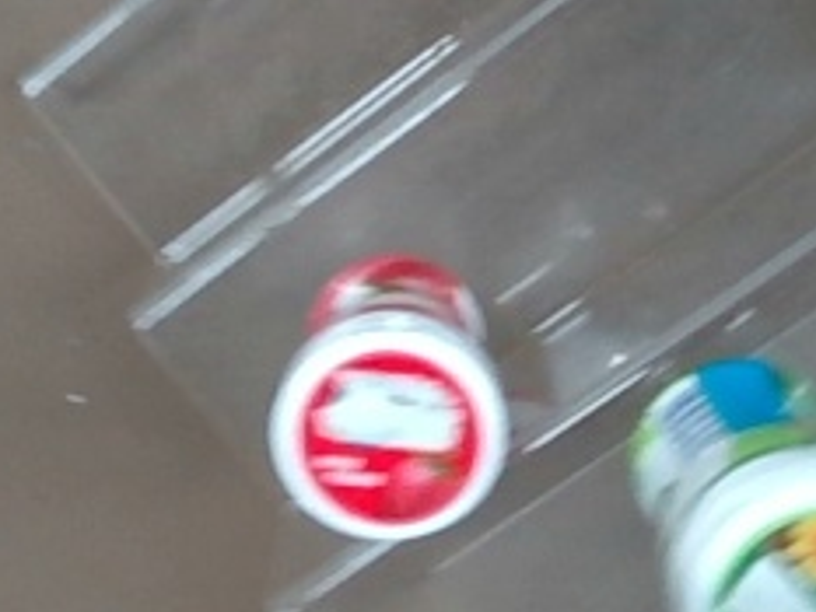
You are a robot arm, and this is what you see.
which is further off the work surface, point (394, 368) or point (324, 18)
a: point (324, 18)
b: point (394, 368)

b

